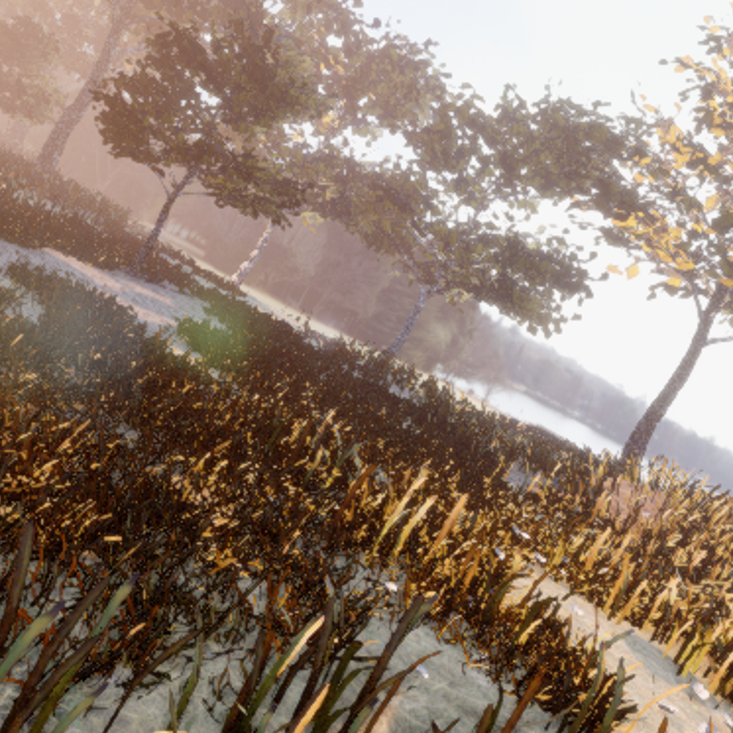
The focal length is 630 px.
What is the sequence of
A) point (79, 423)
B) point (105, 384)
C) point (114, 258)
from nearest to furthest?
1. point (79, 423)
2. point (105, 384)
3. point (114, 258)

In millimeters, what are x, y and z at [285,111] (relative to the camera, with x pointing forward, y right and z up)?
(19747, -2550, 8190)

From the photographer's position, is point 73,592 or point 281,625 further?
point 281,625

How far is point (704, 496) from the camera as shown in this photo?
1932cm

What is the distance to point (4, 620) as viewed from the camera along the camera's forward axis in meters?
3.43

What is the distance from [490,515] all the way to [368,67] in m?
35.3

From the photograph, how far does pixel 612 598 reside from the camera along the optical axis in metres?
11.0

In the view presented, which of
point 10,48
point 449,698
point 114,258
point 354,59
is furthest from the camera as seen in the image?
point 354,59

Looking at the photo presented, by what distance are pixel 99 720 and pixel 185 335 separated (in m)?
11.9

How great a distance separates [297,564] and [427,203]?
27696 millimetres

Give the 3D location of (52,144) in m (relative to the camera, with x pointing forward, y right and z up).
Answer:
(32.67, -16.25, 11.59)

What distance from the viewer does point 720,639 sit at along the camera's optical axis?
414 inches

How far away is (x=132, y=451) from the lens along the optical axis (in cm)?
765

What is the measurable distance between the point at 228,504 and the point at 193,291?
54.4ft

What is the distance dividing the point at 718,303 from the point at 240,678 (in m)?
37.0

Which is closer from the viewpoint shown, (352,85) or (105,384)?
(105,384)

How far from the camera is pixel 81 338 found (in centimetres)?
1012

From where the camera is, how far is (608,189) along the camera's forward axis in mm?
30865

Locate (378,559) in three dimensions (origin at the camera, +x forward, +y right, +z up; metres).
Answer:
(8.46, 0.17, -2.52)

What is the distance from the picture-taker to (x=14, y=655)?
311cm

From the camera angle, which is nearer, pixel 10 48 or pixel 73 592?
pixel 73 592

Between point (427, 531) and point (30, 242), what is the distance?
43.3 feet

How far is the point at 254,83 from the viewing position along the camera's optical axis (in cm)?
1912
